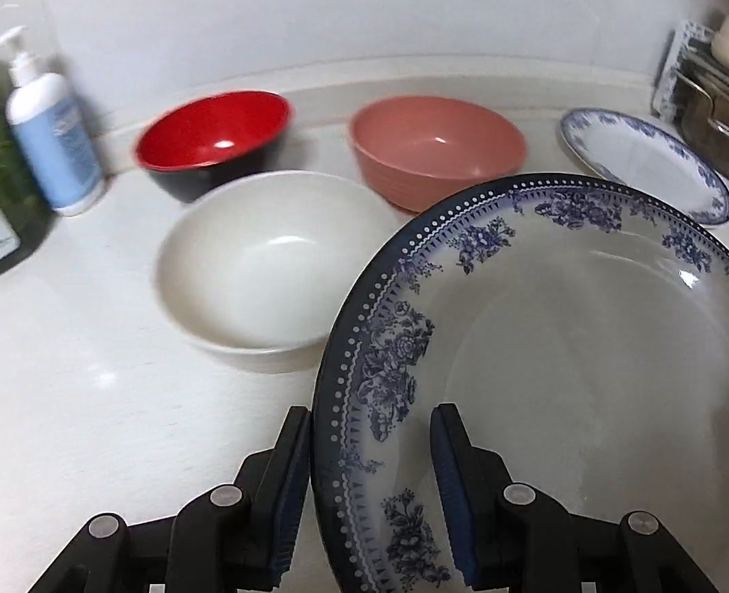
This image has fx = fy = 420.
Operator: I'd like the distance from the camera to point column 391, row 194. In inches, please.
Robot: Looks like 10.6 inches.
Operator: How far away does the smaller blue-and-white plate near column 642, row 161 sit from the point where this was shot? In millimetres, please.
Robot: 370 millimetres from the camera.
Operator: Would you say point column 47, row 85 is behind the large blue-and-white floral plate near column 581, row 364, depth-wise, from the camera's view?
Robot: yes
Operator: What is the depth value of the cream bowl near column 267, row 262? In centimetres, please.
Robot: Roughly 24.9 centimetres.
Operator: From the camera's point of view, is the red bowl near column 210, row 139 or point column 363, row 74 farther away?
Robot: The farther one is point column 363, row 74.
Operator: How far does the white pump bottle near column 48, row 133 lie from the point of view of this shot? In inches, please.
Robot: Looks like 9.6 inches.
